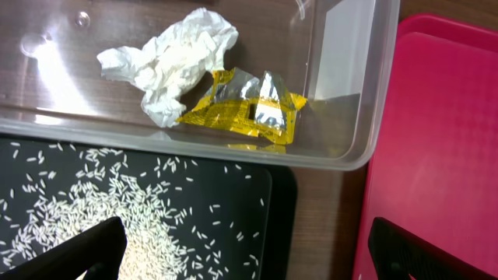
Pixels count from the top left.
Operator: how should u move the fingers to reach the yellow wrapper (side, height, depth)
Robot: Move 0.0 inches to the right, 0.5 inches up and 4.2 inches forward.
Operator: Is the red tray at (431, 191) left or right of the robot hand?
Robot: Right, I think.
Operator: Depth reading at the red tray?
Robot: The depth is 11.0 inches.
